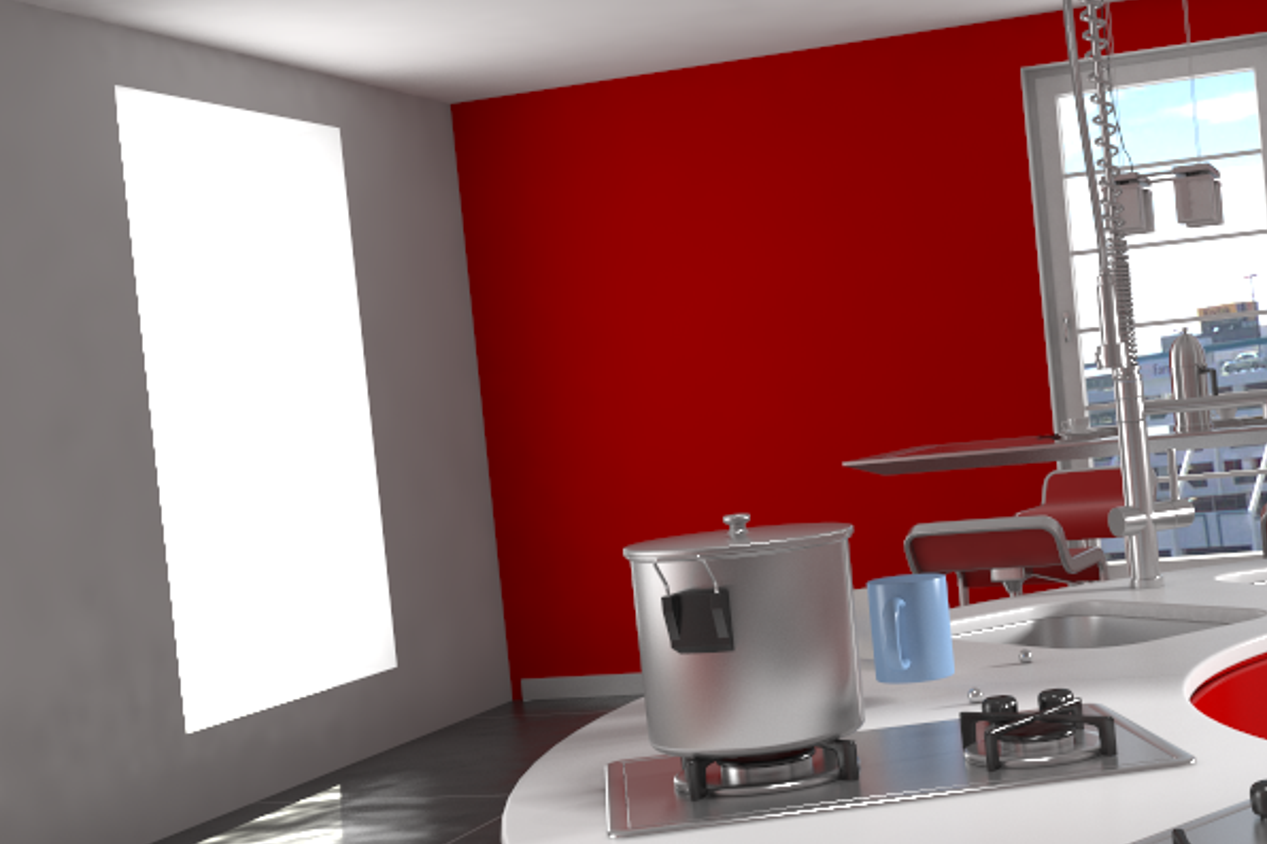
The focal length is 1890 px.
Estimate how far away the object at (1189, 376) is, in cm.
537.0
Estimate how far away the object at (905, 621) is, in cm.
188.9
